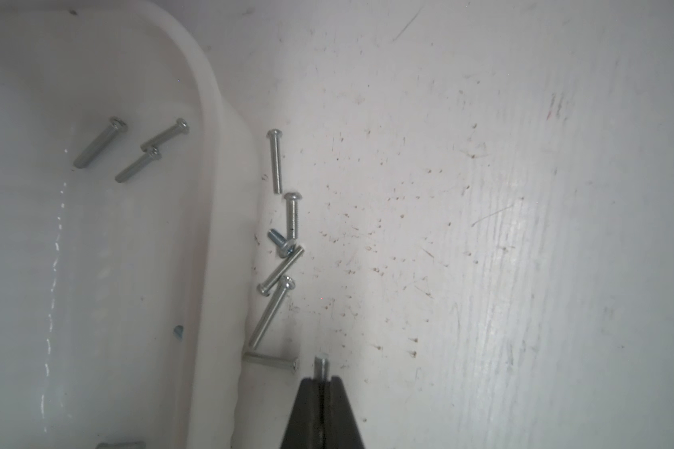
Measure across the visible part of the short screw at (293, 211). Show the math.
Physical size ~ 2.4 cm
Opposite edges: (292, 192), (296, 238)
Size in the image = sqrt((296 - 292)**2 + (238 - 192)**2) = 46 px
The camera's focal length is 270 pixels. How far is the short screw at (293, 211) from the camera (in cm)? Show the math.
Distance from the camera = focal length * physical size / size in the image = 270 * 2.4 / 46 = 14.1 cm
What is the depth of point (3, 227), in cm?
16.3
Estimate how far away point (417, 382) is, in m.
0.139
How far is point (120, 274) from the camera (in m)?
0.173
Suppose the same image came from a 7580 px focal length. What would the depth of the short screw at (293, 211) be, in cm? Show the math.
Distance from the camera = focal length * physical size / size in the image = 7580 * 2.4 / 46 = 395.5 cm
